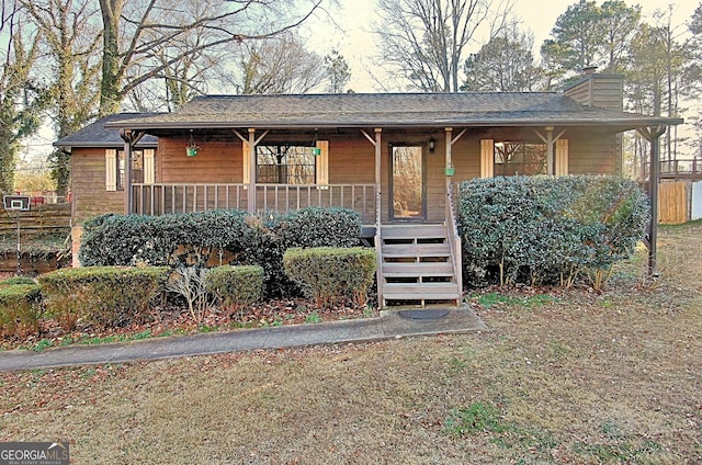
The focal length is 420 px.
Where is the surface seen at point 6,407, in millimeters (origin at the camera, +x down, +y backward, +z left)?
(1537, -3662, 3030)

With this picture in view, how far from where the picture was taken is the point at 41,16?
1728cm

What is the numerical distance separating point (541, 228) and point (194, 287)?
222 inches

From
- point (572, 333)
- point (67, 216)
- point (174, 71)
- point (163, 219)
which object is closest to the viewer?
point (572, 333)

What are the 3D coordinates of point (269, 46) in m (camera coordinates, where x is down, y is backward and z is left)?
(-9.82, -22.02, 4.32)

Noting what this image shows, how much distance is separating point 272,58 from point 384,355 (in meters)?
21.9

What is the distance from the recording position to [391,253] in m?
7.48

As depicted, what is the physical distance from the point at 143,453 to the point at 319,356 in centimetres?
203

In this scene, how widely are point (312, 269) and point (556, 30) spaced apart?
25.0 meters

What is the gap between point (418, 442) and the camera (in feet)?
9.55

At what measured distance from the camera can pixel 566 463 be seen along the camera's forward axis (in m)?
2.65

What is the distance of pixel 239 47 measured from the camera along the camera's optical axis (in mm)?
20672

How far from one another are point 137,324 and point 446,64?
1941cm

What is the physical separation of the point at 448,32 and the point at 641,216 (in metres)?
17.2

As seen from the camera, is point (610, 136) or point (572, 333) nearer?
point (572, 333)

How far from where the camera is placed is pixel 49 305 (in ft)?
18.9

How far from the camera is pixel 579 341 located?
4.75 metres

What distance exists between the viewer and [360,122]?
8.20 metres

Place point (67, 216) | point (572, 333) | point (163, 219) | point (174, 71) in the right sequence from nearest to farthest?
point (572, 333) → point (163, 219) → point (67, 216) → point (174, 71)

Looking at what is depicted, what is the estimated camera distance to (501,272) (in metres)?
7.19

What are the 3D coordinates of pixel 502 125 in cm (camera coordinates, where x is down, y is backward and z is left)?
(-211, -822, -299)

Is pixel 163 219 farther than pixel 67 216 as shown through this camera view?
No

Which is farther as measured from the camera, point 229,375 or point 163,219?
point 163,219
